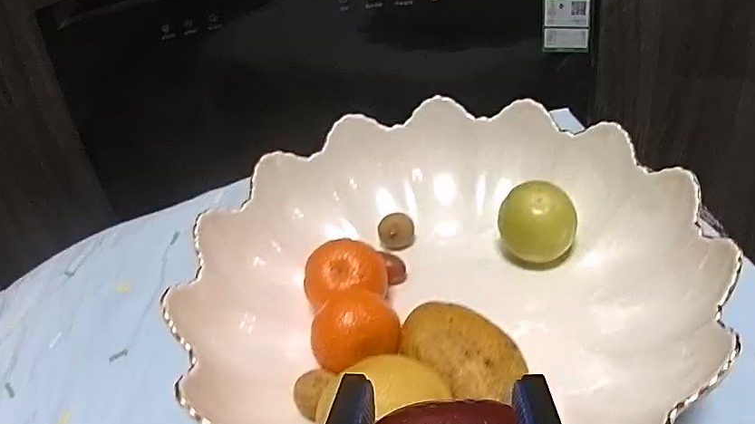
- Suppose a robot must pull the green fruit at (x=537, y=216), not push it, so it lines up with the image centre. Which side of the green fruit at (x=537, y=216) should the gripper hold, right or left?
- Left
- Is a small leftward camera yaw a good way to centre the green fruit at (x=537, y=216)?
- No
